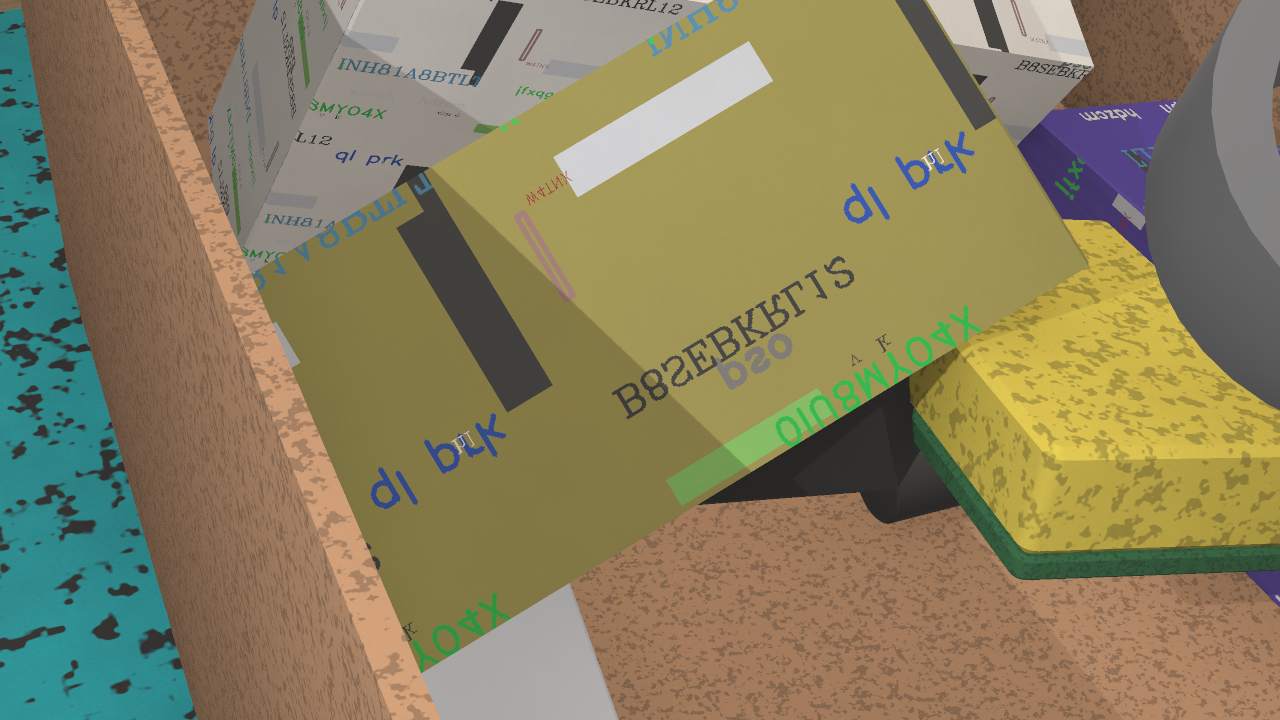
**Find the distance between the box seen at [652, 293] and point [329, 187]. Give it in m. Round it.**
0.13 metres

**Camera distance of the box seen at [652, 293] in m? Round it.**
0.40 metres

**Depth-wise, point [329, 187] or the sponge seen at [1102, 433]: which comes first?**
the sponge seen at [1102, 433]

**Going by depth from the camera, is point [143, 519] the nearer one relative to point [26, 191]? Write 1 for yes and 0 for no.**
1

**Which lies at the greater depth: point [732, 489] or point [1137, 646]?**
point [1137, 646]

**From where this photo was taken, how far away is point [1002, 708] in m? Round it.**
0.50 metres

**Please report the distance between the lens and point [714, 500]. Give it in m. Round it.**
0.44 metres

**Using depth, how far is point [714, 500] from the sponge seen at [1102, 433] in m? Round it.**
0.09 metres

